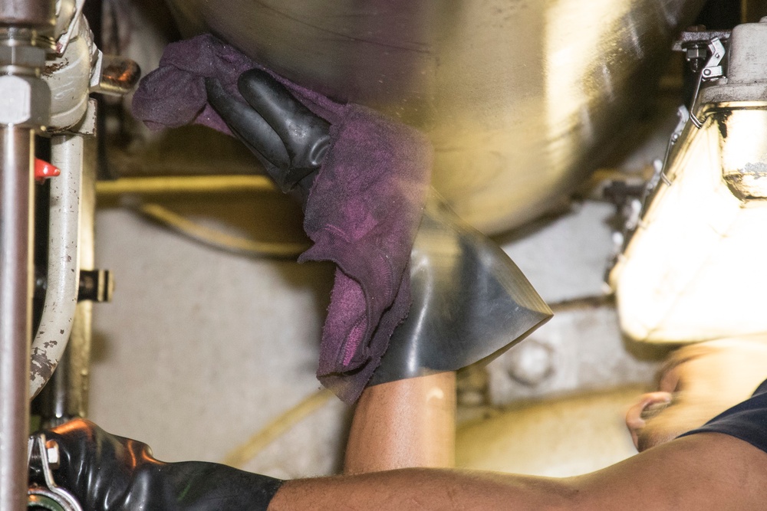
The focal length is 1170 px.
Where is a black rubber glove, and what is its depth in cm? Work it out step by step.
Pixel: (274, 127)
Edge pixels: (214, 78), (315, 173)
Span in pixels = √((315 − 214)² + (173 − 78)²) = 139 px
Actual span ≈ 13.0 cm
Distance = focal length × actual span ÷ span in pixels = 1170 × 13.0 ÷ 139 = 109.4 cm
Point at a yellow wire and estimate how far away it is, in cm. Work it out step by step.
Pixel: (220, 236)
Edge pixels: (137, 208), (297, 256)
Span in pixels = √((297 − 137)² + (256 − 208)²) = 167 px
Actual span ≈ 24.2 cm
Distance = focal length × actual span ÷ span in pixels = 1170 × 24.2 ÷ 167 = 169.5 cm
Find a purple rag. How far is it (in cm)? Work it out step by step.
Pixel: (335, 206)
Edge pixels: (206, 34), (406, 313)
Span in pixels = √((406 − 206)² + (313 − 34)²) = 343 px
Actual span ≈ 31.6 cm
Distance = focal length × actual span ÷ span in pixels = 1170 × 31.6 ÷ 343 = 107.8 cm
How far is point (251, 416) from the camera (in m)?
1.676
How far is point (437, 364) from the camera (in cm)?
113.9
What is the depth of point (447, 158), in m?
1.148
